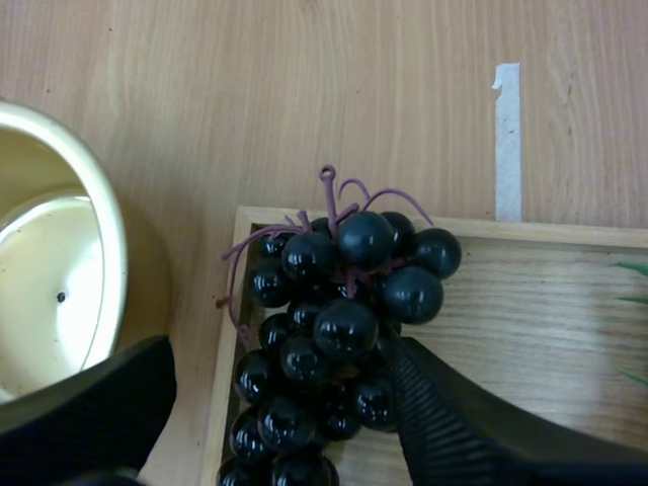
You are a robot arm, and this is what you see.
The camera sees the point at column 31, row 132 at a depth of 16 cm.
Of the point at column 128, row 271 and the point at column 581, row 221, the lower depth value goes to the point at column 128, row 271.
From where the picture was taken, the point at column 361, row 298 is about 14 cm away.
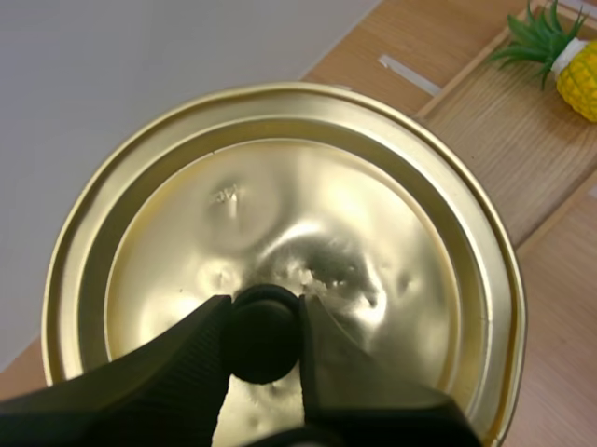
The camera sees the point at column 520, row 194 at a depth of 33 cm.
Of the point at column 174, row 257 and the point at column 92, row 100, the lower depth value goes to the point at column 174, row 257.
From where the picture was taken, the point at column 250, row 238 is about 14 cm away.
